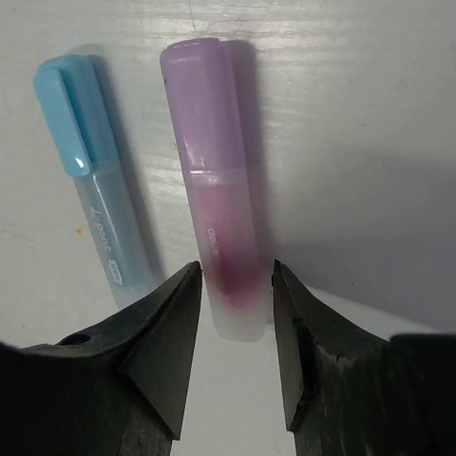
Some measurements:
### Suppose the picture is mirrored left-to-right. Is the blue pen seen at (99, 190) then to the left or right of the pink pen seen at (213, 190)?
right

### To drag the pink pen seen at (213, 190) away from the blue pen seen at (99, 190), should I pull it rightward in the picture?
yes

